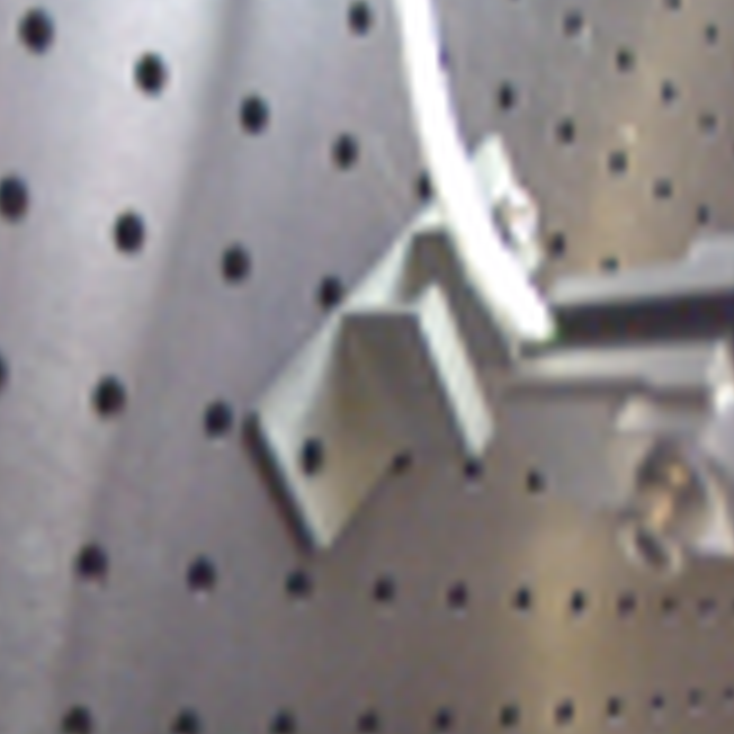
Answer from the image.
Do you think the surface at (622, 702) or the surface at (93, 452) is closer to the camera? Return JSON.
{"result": "surface at (93, 452)"}

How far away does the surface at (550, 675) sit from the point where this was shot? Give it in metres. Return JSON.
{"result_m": 0.263}

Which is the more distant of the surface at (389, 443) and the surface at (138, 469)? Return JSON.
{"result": "surface at (389, 443)"}

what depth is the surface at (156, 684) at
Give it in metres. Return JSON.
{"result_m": 0.187}

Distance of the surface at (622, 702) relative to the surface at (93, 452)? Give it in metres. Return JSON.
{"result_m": 0.186}

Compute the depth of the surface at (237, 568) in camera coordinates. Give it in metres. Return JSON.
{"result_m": 0.198}

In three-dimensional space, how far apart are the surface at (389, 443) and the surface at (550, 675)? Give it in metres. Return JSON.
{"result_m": 0.085}

